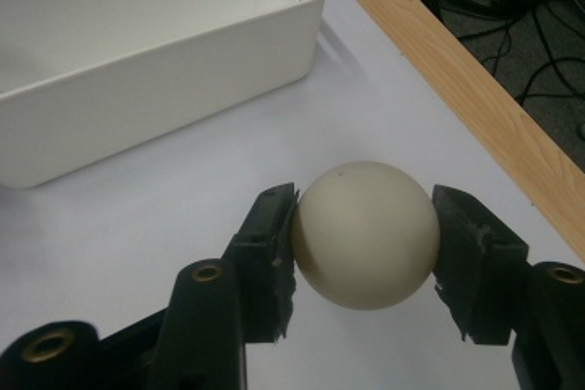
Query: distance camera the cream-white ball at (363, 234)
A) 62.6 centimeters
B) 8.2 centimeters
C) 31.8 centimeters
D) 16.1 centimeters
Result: B)
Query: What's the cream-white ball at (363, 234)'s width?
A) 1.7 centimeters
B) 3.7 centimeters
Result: B)
